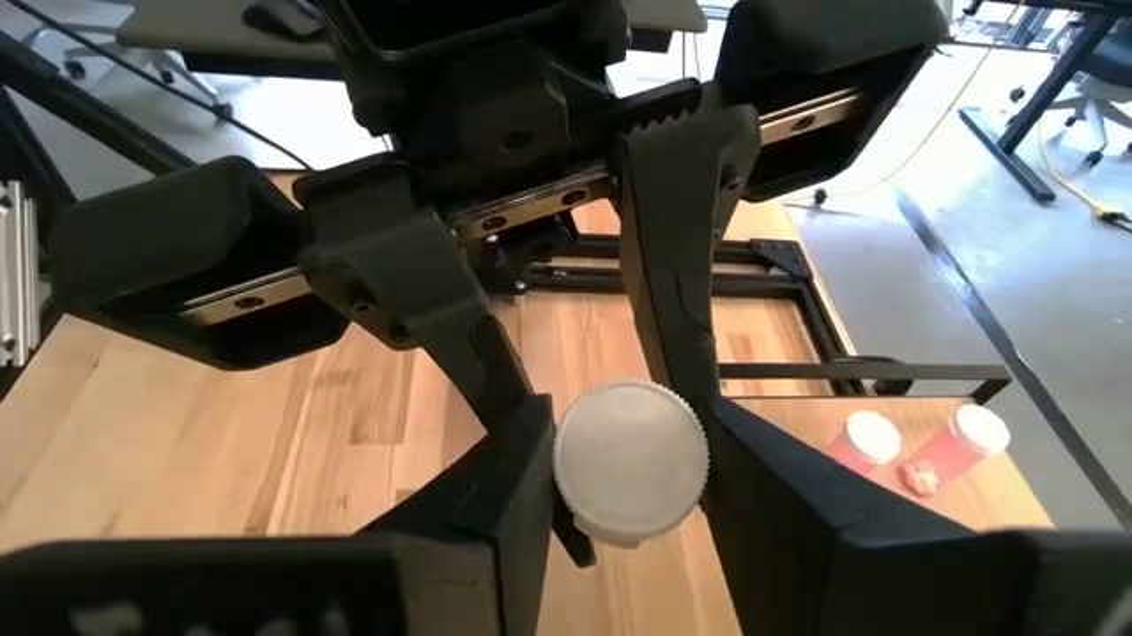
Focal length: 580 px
The width of the white-capped bottle at (632, 460) is 2.6 cm.
From the lens, the white-capped bottle at (632, 460) is about 9.4 cm away.
